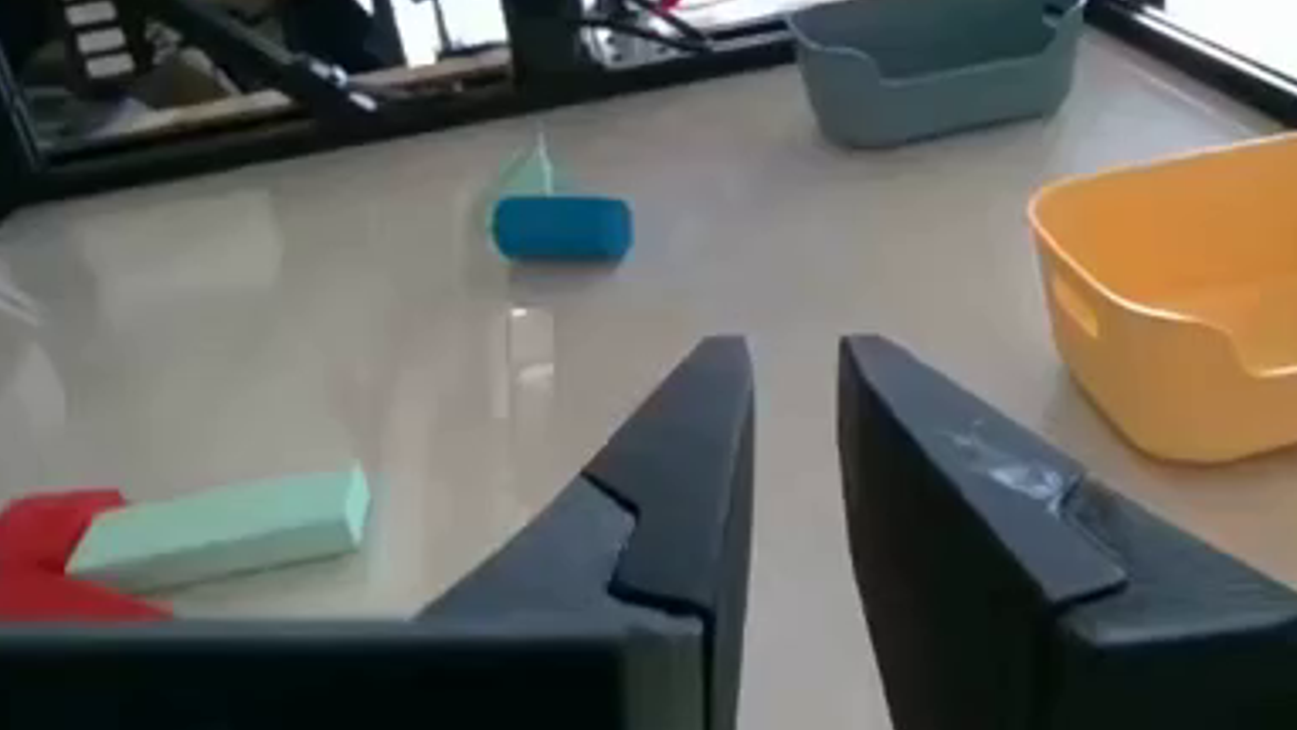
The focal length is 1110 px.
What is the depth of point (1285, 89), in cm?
56.3
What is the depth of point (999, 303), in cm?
43.6
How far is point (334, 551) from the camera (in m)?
0.35
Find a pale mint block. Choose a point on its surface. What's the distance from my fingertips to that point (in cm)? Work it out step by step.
Where the fingertips would meet: at (817, 396), depth ≈ 10.9 cm
Pale mint block: at (252, 524), depth ≈ 35.0 cm
Forward = object depth − fingertip depth = 35.0 − 10.9 = 24.1 cm
Right of the fingertips ≈ -15.6 cm
Down from the fingertips ≈ 8.2 cm
Distance = √(forward² + right² + down²) = √(24.1² + (-15.6)² + 8.2²) = 29.9 cm
